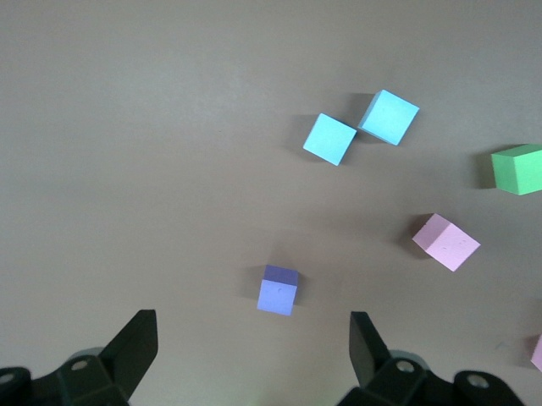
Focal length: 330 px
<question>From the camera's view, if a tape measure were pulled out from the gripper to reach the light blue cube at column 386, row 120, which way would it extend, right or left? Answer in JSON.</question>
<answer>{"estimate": "right"}</answer>
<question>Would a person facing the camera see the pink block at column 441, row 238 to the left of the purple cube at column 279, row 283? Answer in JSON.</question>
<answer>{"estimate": "yes"}</answer>
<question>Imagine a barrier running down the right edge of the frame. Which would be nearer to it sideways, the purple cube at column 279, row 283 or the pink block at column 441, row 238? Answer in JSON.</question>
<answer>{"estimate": "the pink block"}</answer>
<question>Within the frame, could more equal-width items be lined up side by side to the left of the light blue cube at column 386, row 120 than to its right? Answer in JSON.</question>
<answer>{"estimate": "yes"}</answer>
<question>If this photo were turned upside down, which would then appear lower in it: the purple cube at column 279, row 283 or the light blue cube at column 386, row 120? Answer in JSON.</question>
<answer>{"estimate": "the light blue cube"}</answer>
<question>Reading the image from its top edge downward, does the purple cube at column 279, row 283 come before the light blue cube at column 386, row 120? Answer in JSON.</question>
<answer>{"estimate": "no"}</answer>
